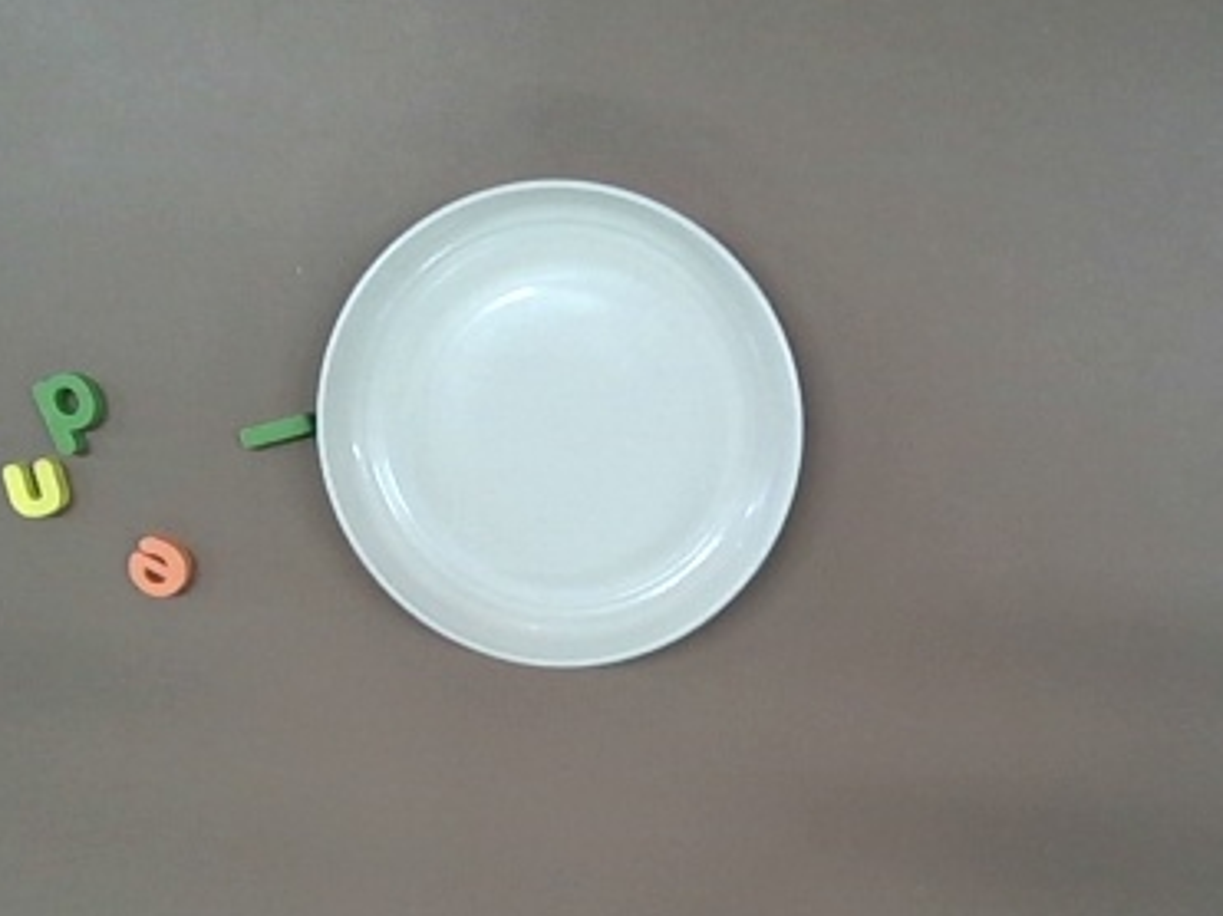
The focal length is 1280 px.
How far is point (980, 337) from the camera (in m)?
0.527
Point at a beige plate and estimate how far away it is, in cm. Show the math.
Location: (558, 426)
Edge pixels: (558, 182), (558, 667)
Span in the image = 667 − 182 = 485 px
Actual span ≈ 19.9 cm
Depth = focal length × actual span ÷ span in the image = 1280 × 19.9 ÷ 485 = 52.5 cm
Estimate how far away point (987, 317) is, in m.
0.525
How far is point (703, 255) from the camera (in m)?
0.502
